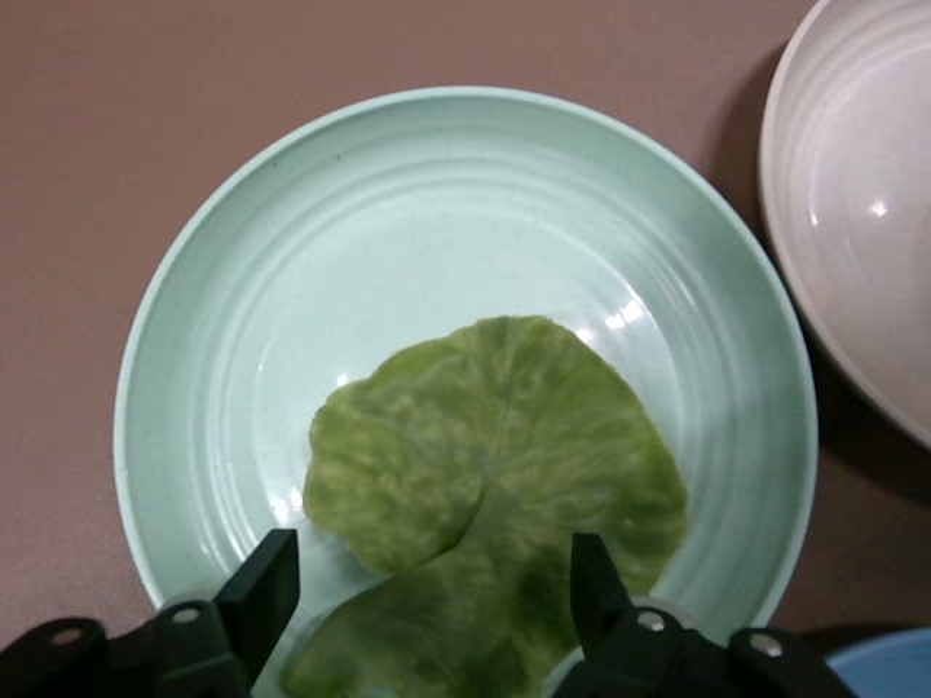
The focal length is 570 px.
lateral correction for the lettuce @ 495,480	right
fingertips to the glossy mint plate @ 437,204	118mm
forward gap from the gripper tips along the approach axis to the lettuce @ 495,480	12mm
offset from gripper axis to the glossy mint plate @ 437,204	left by 1mm and up by 111mm
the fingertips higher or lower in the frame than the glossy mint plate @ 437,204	lower
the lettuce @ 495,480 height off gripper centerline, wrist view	up by 23mm
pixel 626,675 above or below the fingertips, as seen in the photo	below
